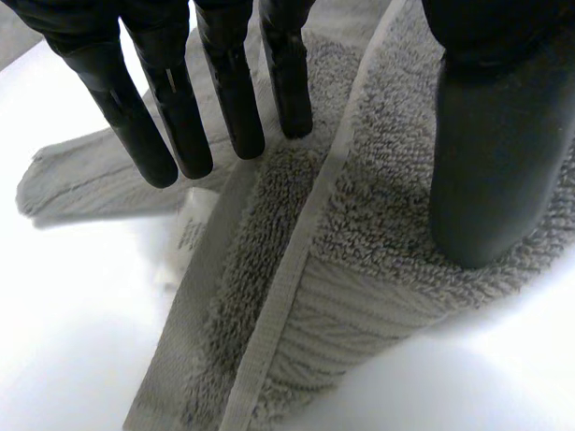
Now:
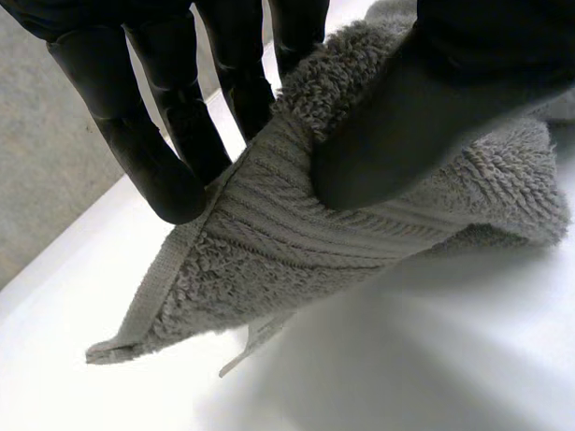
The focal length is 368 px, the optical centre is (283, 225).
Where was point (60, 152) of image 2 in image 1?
out of view
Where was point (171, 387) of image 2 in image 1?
[5, 404]
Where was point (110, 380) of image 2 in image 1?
out of view
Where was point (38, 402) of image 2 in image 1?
out of view
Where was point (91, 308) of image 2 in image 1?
out of view
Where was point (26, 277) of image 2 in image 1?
out of view
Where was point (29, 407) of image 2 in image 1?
out of view
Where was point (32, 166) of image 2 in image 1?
out of view
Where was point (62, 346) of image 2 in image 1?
out of view
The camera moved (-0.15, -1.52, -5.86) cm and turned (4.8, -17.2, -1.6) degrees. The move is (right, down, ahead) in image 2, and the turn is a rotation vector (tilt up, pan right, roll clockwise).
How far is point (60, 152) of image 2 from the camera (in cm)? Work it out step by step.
Match in image 1: out of view, so can't triangulate
Depth by eye ≈ 63.4 cm
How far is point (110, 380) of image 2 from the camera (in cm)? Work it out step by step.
Match in image 1: out of view, so can't triangulate
Depth by eye ≈ 31.1 cm
